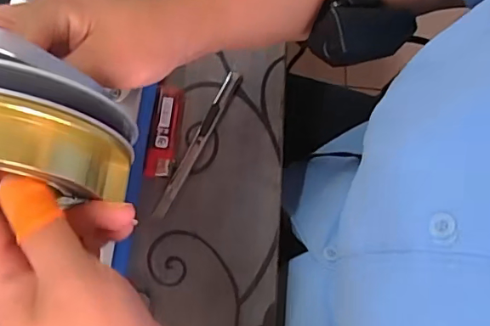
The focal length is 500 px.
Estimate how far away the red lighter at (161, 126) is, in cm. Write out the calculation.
Edges: (173, 87), (156, 177)
True size ≈ 7.5 cm
Apparent size = √((173 - 156)² + (177 - 87)²) = 92 px
Depth = focal length × true size / apparent size = 500 × 7.5 / 92 = 40.8 cm
